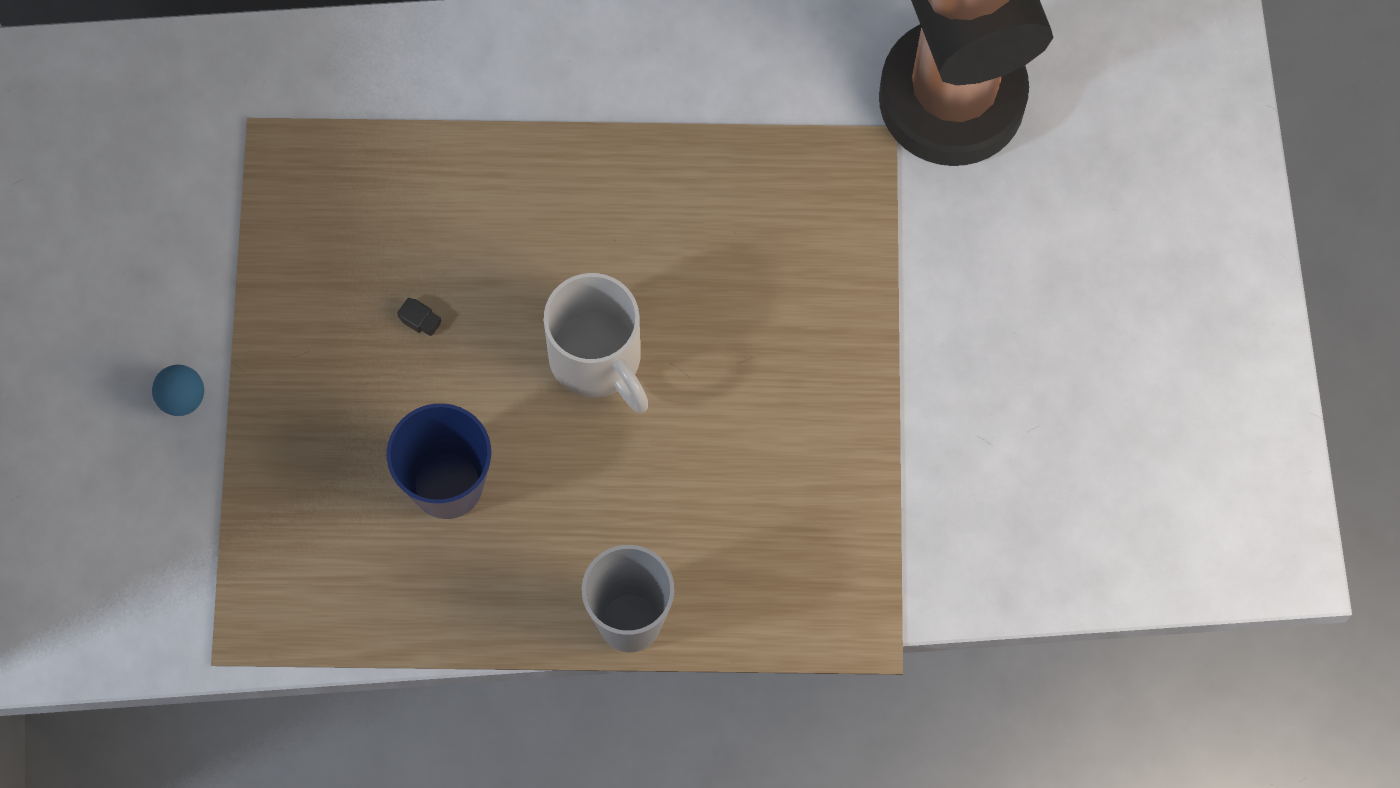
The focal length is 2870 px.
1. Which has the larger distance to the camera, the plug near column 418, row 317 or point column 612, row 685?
Point column 612, row 685.
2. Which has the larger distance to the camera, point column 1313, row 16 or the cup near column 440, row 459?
Point column 1313, row 16.
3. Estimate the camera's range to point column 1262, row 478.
2.22 m.
